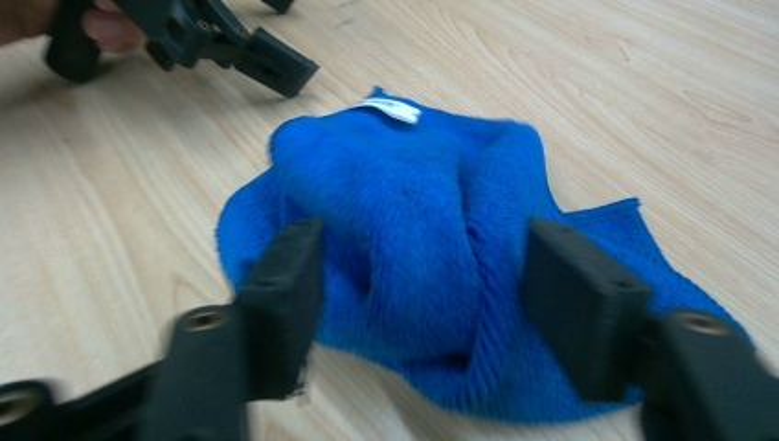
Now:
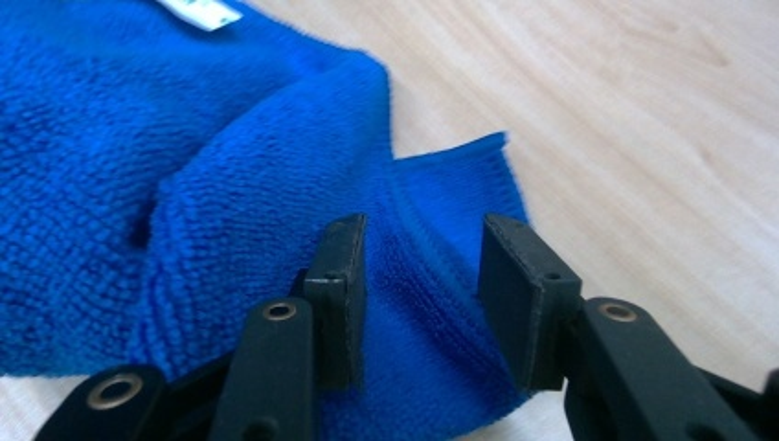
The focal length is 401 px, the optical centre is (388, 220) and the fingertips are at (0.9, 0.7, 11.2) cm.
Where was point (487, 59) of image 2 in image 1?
[604, 143]
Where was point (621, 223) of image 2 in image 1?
[741, 269]
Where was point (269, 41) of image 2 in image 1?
[433, 124]
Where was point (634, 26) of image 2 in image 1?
[716, 117]
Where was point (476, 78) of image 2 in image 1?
[599, 156]
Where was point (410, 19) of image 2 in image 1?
[538, 111]
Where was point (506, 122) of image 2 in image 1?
[630, 191]
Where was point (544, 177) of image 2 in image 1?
[669, 232]
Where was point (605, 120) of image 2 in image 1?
[708, 189]
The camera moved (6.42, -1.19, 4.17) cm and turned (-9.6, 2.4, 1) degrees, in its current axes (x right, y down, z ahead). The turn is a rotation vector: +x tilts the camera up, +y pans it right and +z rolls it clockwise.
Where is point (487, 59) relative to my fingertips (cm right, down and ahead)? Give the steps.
Match in image 1: (604, 143)
Lens distortion: small
Corrected for the turn = (604, 143) rotated by (9.6, -2.4, -1) degrees = (591, 69)
Disparity in x = 591 − 487 = 104 px
Pixels from centre = 591 − 388 = 203 px
Depth = (focal length × move right − pixels from centre × move ahead) ÷ disparity = (401 × 6.42 − 203 × 4.17) ÷ 104 = (2574.42 − 846.51) ÷ 104 = 1727.91 ÷ 104 = 16.6 cm
Right of the camera = (x − centre x) × depth ÷ focal length = (487 − 388) × 16.6 ÷ 401 = 4.1 cm
Down from the camera = (y − centre y) × depth ÷ focal length = (59 − 220) × 16.6 ÷ 401 = -6.7 cm
Offset = (right, down, depth) − fingertips = (4.1, -6.7, 16.6) − (0.9, 0.7, 11.2) = (3.2, -7.4, 5.4) cm
Between the fingers? no
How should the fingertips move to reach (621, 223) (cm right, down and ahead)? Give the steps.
Match in image 1: (741, 269)
Lens distortion: small
Corrected for the turn = (741, 269) rotated by (9.6, -2.4, -1) degrees = (711, 195)
Disparity in x = 711 − 621 = 90 px
Pixels from centre = 711 − 388 = 323 px
Depth = (focal length × move right − pixels from centre × move ahead) ÷ disparity = (401 × 6.42 − 323 × 4.17) ÷ 90 = (2574.42 − 1346.91) ÷ 90 = 1227.51 ÷ 90 = 13.6 cm
Right of the camera = (x − centre x) × depth ÷ focal length = (621 − 388) × 13.6 ÷ 401 = 7.9 cm
Down from the camera = (y − centre y) × depth ÷ focal length = (223 − 220) × 13.6 ÷ 401 = 0.1 cm
Offset = (right, down, depth) − fingertips = (7.9, 0.1, 13.6) − (0.9, 0.7, 11.2) = (7.0, -0.6, 2.4) cm
Between the fingers? no
